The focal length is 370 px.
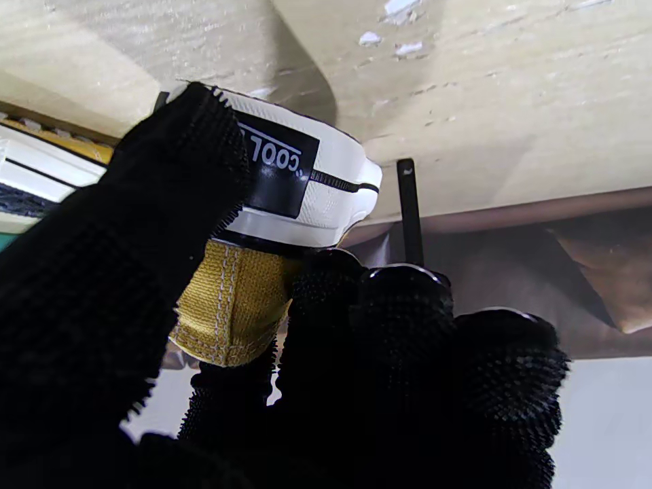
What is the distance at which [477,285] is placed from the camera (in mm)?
521

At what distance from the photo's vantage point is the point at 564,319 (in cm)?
48.3

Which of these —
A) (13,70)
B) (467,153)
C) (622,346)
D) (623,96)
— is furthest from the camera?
(622,346)

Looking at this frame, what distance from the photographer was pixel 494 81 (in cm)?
24.1

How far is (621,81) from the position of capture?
249 millimetres

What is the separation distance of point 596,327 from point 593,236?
0.113 meters

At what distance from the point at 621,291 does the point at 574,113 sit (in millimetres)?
297

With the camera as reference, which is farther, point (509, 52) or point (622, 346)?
point (622, 346)

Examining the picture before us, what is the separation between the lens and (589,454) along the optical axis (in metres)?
0.446

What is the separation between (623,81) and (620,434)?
0.406m

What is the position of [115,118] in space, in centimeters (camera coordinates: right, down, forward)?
(-14.5, -8.6, 24.8)

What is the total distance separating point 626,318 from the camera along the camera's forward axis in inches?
18.27

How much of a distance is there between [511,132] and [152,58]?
0.269 m

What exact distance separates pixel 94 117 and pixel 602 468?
62.2 cm

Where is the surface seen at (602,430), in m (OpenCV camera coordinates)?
(0.324, 0.219, 0.447)

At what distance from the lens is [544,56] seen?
0.218 m

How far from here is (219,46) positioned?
0.624 ft

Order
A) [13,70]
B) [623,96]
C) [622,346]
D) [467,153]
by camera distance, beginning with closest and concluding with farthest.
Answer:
[13,70], [623,96], [467,153], [622,346]

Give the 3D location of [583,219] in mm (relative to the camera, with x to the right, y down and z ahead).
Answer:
(328, -32, 499)

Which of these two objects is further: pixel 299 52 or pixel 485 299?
pixel 485 299

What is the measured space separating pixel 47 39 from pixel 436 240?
1.589ft

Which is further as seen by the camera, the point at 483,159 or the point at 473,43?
the point at 483,159

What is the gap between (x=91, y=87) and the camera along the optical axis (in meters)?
0.212
